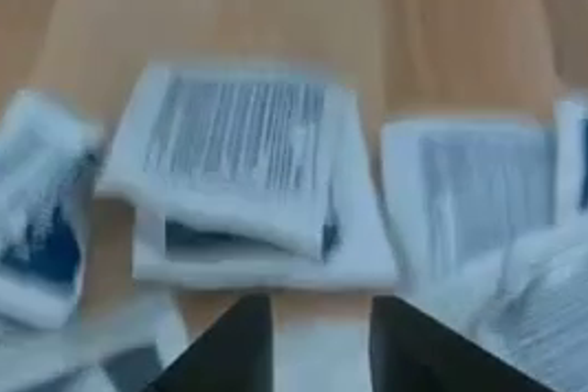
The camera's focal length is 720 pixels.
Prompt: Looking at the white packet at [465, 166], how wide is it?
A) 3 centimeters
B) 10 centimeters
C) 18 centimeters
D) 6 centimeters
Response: A)

